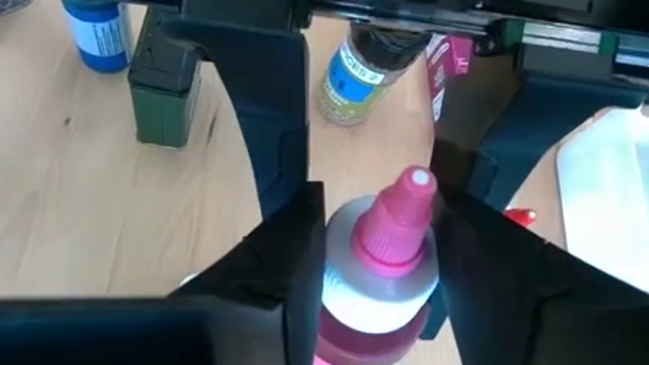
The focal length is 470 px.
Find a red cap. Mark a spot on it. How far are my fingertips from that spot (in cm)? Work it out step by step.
Where the fingertips would meet: at (384, 203), depth ≈ 10.9 cm
Red cap: at (390, 228), depth ≈ 9.2 cm
Ahead = object depth - fingertip depth = 9.2 - 10.9 = -1.7 cm
Right of the fingertips ≈ 0.0 cm
Down from the fingertips ≈ 0.2 cm
Straight-line distance = √(ahead² + right² + down²) = √((-1.7)² + 0.0² + 0.2²) = 1.7 cm
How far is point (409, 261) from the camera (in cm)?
9.7
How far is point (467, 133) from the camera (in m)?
0.12
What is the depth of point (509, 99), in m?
0.10
